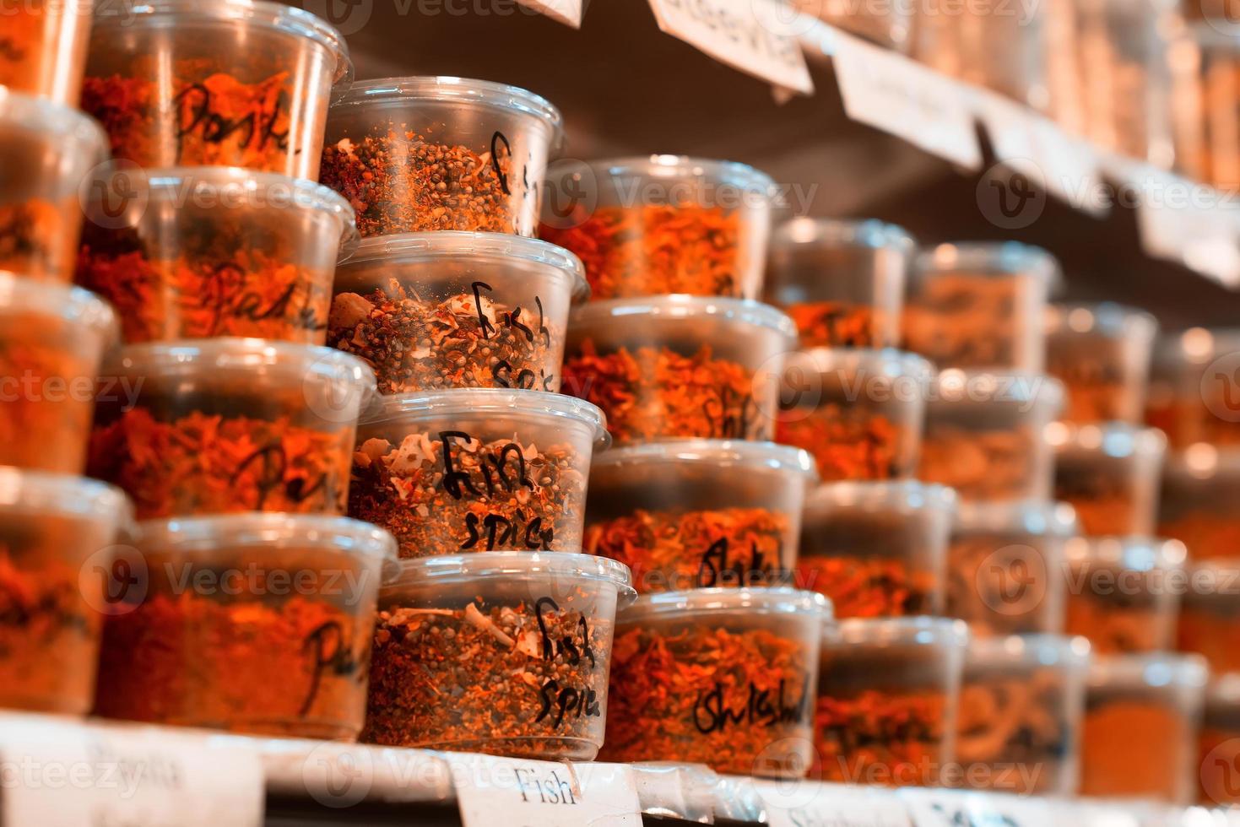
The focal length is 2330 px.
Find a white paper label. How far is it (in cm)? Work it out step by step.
Position in the image: (906, 100)
Endpoints: (836, 53), (981, 150)
Size in pixels = √((981 - 836)² + (150 - 53)²) = 174 px
Actual size ≈ 9.8 cm
Distance = focal length · actual size / size in pixels = 2330 · 9.8 / 174 = 131.2 cm
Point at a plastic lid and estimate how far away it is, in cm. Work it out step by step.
Position in the image: (267, 534)
Endpoints: (138, 530), (393, 537)
Size in pixels = √((393 - 138)² + (537 - 530)²) = 255 px
Actual size ≈ 9.9 cm
Distance = focal length · actual size / size in pixels = 2330 · 9.9 / 255 = 90.5 cm
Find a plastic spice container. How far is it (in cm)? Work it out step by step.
Position in the image: (246, 625)
Endpoints: (100, 665), (377, 593)
Size in pixels = √((377 - 100)² + (665 - 593)²) = 286 px
Actual size ≈ 11.1 cm
Distance = focal length · actual size / size in pixels = 2330 · 11.1 / 286 = 90.4 cm
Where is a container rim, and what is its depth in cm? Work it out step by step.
Position in the image: (475, 251)
Endpoints: (361, 242), (584, 267)
Size in pixels = √((584 - 361)² + (267 - 242)²) = 224 px
Actual size ≈ 10.2 cm
Distance = focal length · actual size / size in pixels = 2330 · 10.2 / 224 = 106.1 cm
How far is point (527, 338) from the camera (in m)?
1.08
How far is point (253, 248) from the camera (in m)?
0.96
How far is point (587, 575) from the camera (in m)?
1.03
